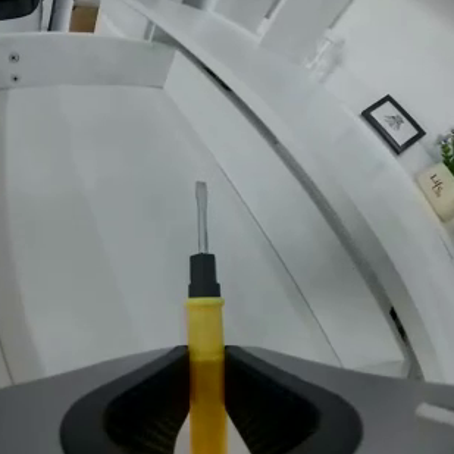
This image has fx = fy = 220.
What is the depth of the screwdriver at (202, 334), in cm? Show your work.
Actual span ≈ 1.9 cm
Edges: (186, 335), (223, 334)
Span in the image = √((223 - 186)² + (335 - 334)²) = 37 px
Depth = focal length · actual span / span in the image = 220 · 1.9 / 37 = 11.3 cm
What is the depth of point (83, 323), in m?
0.14
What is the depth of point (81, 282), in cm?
15.7
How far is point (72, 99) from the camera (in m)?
0.26
